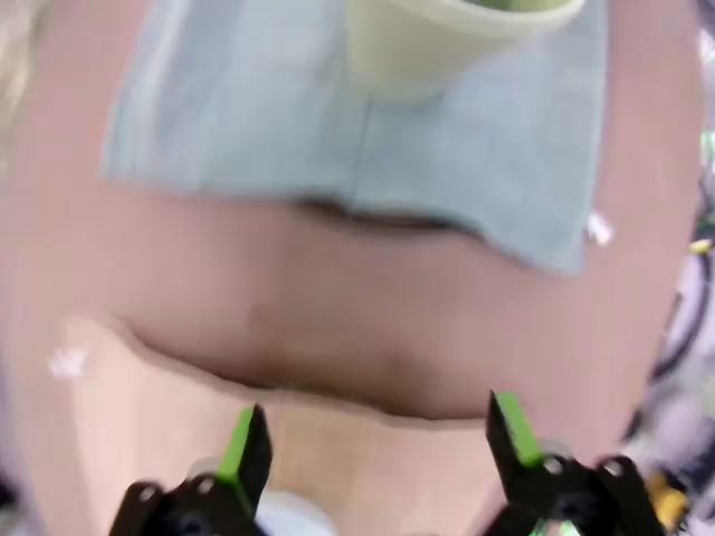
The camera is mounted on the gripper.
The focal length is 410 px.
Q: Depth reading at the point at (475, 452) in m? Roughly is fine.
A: 0.29 m.
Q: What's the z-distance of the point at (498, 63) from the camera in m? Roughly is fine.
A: Close to 0.25 m.
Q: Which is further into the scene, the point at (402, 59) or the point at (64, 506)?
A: The point at (64, 506).
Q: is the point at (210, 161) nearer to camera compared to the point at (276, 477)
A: Yep.
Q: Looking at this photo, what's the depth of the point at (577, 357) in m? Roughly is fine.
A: I'd say 0.30 m.
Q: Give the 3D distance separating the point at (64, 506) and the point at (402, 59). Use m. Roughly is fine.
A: Around 0.52 m.
